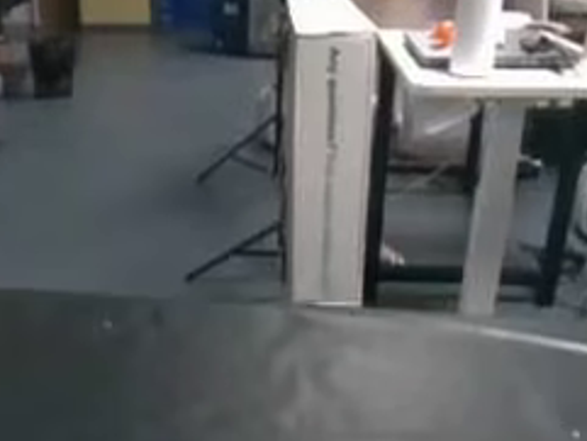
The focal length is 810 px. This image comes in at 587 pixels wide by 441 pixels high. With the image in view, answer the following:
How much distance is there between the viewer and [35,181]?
3.452m

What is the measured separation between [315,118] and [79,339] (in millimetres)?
777

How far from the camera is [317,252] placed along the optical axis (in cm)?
129.6

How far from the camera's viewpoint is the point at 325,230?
128.4cm

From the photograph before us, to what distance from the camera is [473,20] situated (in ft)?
4.267

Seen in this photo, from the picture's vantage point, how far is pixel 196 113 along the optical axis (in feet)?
15.118

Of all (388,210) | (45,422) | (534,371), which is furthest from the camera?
(388,210)

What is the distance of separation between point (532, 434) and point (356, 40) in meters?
0.846

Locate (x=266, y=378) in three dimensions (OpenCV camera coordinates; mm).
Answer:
(-17, 93, 471)

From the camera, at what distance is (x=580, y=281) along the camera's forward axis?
2566 millimetres

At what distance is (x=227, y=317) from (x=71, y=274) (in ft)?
7.002

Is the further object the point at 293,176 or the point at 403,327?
the point at 293,176

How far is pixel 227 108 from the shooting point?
4.738 m

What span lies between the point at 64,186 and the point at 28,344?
301.9cm

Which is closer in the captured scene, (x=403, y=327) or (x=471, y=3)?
(x=403, y=327)

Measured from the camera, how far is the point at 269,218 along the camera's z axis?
3.101 m

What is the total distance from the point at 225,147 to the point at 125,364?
355.5 cm

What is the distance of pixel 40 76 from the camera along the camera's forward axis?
507.0 cm

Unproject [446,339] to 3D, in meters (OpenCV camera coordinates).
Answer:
(0.094, 0.076, 0.525)

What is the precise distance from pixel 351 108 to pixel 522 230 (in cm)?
184.9

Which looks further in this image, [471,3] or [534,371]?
[471,3]

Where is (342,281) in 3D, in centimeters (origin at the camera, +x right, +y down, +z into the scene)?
(7.2, 10.0, 131.4)

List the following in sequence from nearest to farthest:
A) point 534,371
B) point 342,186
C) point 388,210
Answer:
1. point 534,371
2. point 342,186
3. point 388,210
